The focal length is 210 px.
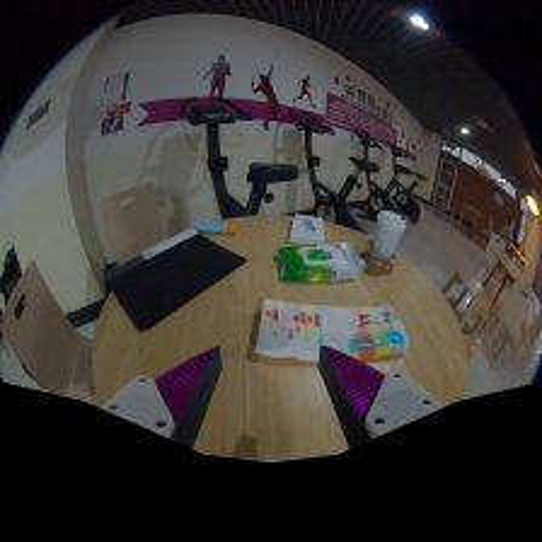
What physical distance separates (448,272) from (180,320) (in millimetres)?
3224

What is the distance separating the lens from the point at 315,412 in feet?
0.827

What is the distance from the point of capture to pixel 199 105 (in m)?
1.349

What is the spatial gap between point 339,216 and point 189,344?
2026 millimetres

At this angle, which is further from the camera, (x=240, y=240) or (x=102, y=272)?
(x=102, y=272)

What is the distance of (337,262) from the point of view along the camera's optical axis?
504mm

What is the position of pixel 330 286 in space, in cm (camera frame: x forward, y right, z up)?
(49.3, 14.1, -3.9)

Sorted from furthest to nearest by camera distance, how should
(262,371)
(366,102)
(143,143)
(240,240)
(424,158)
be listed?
1. (424,158)
2. (366,102)
3. (143,143)
4. (240,240)
5. (262,371)

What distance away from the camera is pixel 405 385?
8.0 cm

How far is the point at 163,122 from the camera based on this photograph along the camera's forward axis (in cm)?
128.2

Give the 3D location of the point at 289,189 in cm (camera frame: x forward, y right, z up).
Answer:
(256.8, 22.8, 102.5)

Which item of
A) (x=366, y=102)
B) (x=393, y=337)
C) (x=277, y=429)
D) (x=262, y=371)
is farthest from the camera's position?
(x=366, y=102)

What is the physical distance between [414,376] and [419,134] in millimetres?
7582

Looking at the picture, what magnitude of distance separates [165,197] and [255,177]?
117.6 centimetres

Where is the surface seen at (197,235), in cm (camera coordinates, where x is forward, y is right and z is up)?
(62.6, -23.0, 10.7)

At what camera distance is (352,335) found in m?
0.355

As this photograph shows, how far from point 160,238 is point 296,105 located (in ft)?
6.947

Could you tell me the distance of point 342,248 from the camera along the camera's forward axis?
0.555m

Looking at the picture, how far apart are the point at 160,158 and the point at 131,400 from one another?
1982mm

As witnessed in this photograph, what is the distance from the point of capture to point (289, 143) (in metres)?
2.187

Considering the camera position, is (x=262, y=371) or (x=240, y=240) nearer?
(x=262, y=371)

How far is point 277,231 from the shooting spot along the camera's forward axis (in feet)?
2.335

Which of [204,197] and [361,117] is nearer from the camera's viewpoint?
[204,197]
